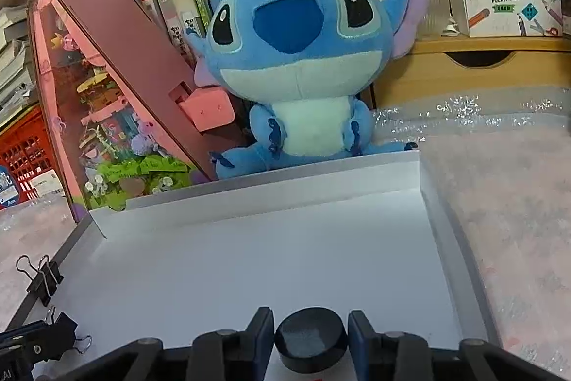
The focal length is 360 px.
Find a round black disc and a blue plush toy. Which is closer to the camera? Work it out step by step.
Round black disc: at (312, 343), depth: about 14.2 cm
Blue plush toy: at (300, 61), depth: about 22.9 cm
Compare the depths: 14.2 < 22.9
Closer: round black disc
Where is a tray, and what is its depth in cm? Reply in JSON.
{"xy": [266, 261], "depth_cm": 23.9}
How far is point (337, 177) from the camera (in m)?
0.264
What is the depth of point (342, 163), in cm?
25.9
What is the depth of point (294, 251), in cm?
24.1
